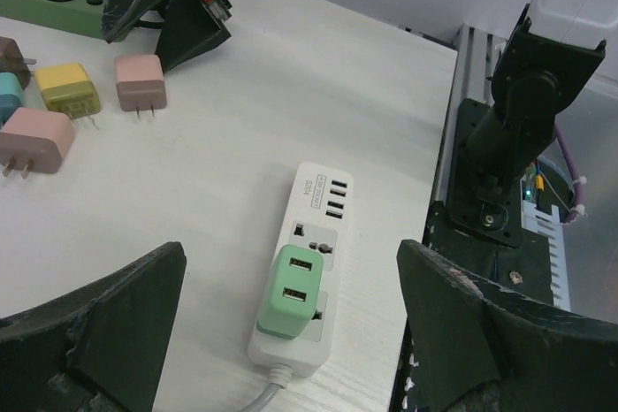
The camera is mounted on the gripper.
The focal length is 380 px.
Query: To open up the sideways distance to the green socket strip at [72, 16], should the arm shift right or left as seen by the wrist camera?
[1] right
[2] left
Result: [1] right
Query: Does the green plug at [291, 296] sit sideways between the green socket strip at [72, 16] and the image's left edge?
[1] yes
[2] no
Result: [2] no
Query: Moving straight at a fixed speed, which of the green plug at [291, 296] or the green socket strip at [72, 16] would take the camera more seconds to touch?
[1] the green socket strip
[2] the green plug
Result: [1] the green socket strip
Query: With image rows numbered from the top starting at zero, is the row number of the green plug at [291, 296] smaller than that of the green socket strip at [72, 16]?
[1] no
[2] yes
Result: [1] no
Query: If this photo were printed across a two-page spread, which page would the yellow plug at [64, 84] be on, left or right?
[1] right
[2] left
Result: [2] left
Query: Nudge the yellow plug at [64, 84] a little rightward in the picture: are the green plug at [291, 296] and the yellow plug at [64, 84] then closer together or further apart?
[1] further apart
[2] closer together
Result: [2] closer together
